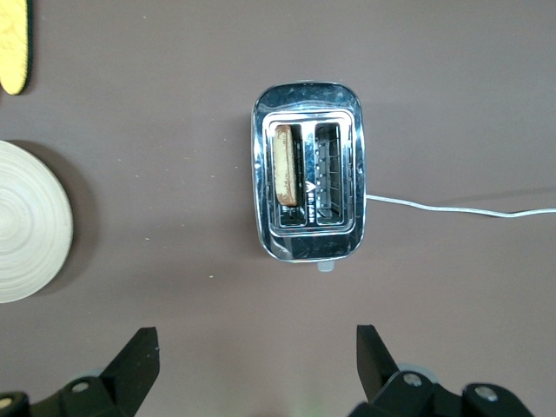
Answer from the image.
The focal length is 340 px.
- the toaster at (307,147) approach depth from the gripper tips: 0.303 metres
- Image vertical correction to aim the jaws at the toaster at (307,147): up
- hand lateral shift for the toaster at (307,147): 0.051 metres right
